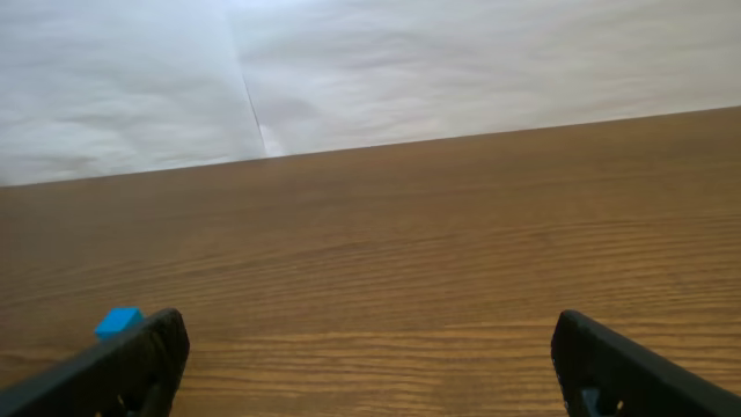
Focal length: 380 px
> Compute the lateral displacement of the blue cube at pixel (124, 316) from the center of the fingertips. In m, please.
left 0.221 m
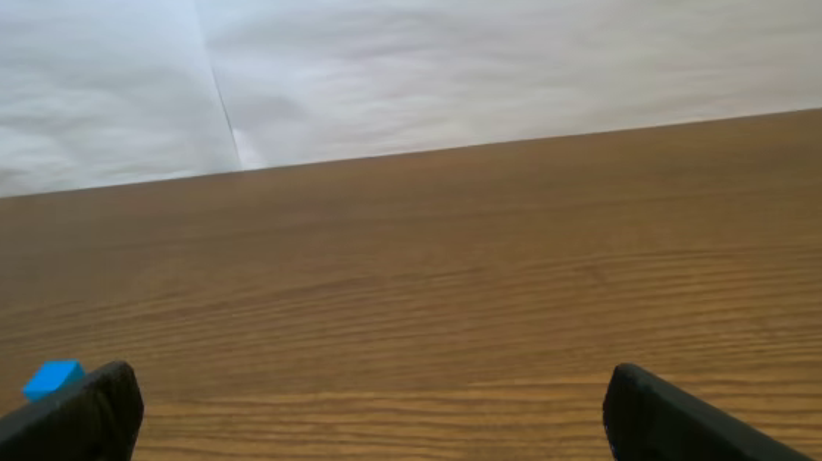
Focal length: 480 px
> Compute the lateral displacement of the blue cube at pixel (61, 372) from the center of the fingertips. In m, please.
left 0.221 m
